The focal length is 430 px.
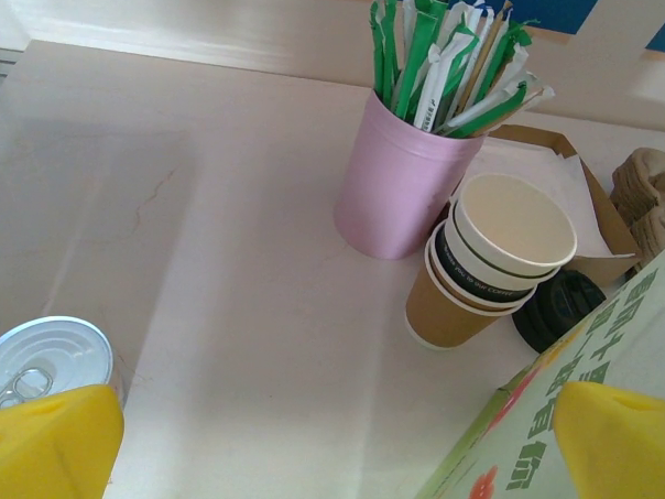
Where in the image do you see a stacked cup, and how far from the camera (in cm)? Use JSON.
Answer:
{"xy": [478, 270], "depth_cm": 29.5}

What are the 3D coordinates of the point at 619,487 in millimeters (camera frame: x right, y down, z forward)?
(50, 41, 75)

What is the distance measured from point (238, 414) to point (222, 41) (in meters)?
0.484

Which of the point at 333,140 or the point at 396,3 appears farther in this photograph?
the point at 333,140

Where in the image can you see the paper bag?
[621, 338]

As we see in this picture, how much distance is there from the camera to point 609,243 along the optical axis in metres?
0.492

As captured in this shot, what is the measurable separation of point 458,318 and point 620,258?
23.5cm

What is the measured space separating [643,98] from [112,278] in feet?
2.792

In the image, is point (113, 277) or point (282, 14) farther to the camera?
point (282, 14)

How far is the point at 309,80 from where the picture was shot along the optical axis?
0.630 m

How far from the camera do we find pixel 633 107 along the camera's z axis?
29.22 inches

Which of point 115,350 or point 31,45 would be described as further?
point 31,45

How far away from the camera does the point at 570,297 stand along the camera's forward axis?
0.412m

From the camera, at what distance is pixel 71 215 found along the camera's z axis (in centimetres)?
40.3

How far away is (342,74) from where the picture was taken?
638 mm

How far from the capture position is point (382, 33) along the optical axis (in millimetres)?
318

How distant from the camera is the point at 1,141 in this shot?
0.439 meters

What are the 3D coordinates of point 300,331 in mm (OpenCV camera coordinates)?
(-29, 71, 382)

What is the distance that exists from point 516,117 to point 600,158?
0.142m
